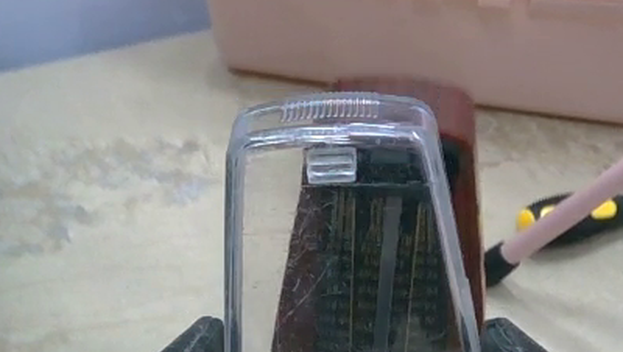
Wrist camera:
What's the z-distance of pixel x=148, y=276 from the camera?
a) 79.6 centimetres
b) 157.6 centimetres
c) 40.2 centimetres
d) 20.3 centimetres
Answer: c
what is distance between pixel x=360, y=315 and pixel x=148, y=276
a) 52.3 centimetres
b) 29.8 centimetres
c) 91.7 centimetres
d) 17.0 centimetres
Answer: b
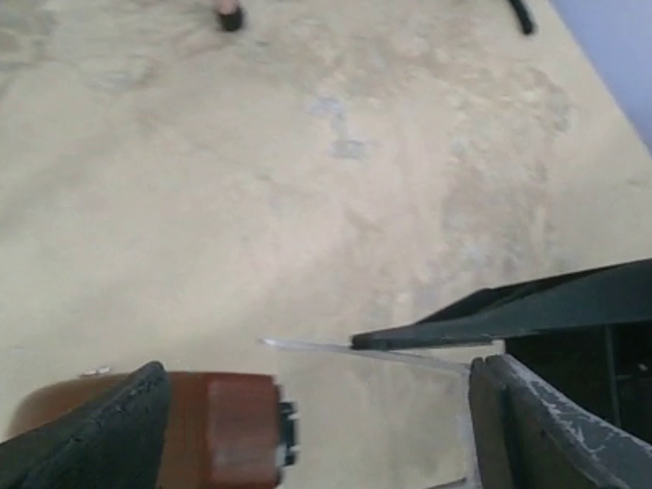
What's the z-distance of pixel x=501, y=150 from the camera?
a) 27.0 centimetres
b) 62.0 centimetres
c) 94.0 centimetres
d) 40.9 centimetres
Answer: b
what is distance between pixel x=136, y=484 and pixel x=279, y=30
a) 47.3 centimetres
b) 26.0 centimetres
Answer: a
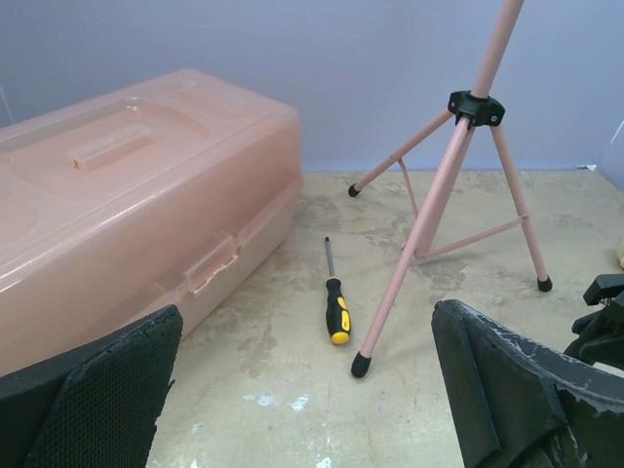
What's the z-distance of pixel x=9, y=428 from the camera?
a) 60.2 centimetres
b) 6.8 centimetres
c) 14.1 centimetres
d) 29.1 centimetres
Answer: b
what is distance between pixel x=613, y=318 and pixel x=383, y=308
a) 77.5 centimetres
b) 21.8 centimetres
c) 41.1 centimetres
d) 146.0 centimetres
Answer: b
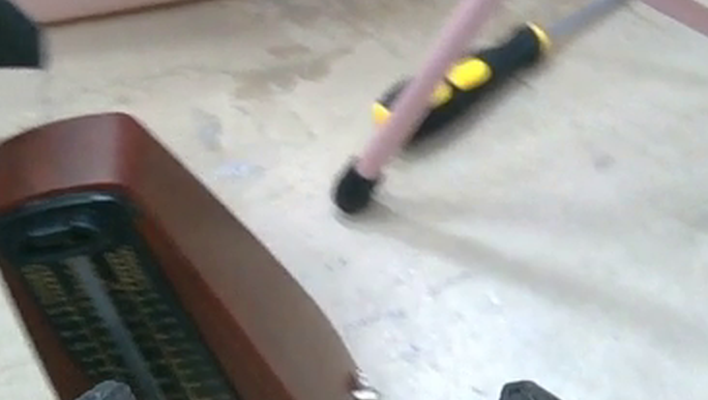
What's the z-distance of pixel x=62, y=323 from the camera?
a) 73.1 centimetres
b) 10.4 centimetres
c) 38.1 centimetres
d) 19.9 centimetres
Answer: d
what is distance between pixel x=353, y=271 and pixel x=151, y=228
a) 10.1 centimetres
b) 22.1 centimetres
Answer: b
